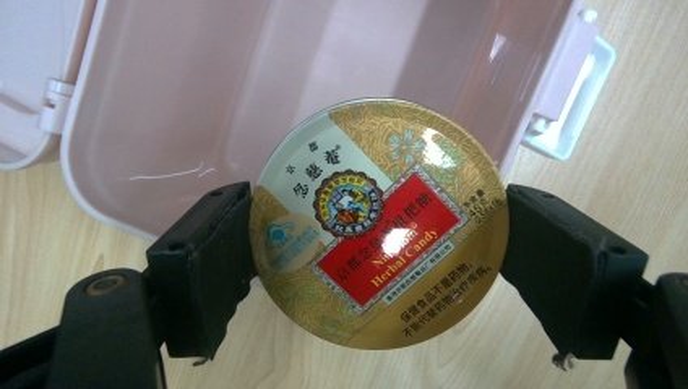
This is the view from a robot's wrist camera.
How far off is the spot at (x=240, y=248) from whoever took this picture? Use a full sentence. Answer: The image puts the spot at (x=240, y=248) at a depth of 8.8 centimetres.
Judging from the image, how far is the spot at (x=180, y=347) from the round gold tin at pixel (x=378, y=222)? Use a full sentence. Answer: The spot at (x=180, y=347) and the round gold tin at pixel (x=378, y=222) sit about 5.1 centimetres from each other.
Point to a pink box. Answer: (x=163, y=122)
